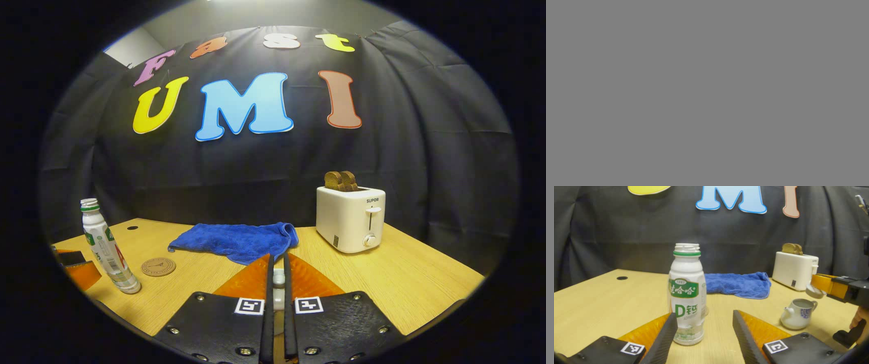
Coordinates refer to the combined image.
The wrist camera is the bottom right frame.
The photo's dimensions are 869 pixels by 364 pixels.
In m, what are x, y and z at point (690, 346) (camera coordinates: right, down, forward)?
(-0.036, 0.162, 0.221)

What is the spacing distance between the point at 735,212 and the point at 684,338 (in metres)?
0.64

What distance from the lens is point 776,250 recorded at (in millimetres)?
671

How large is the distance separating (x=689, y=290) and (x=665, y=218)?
0.55 m

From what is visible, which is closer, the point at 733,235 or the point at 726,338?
the point at 726,338

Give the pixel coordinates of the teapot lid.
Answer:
(813, 292)

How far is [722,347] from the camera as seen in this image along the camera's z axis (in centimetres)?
22.2

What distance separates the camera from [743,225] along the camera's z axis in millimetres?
614

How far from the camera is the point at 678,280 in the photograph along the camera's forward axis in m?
0.18

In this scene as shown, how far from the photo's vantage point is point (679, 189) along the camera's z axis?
1.730ft

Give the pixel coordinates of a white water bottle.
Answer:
(687,295)

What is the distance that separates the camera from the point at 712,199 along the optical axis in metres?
0.56

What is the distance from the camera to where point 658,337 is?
0.315ft

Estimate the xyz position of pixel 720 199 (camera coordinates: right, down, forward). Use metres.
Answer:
(0.051, -0.433, 0.560)

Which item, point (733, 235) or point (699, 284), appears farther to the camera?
point (733, 235)

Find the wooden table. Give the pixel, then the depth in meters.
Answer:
(595, 303), 0.282 meters

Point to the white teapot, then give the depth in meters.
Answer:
[798,314], 0.241 meters

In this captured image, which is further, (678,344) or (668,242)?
(668,242)

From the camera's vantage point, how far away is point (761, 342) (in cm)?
8.9

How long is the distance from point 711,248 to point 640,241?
0.38m

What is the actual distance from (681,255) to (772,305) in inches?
13.83

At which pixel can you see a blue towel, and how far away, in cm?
[738,283], 50.2 cm
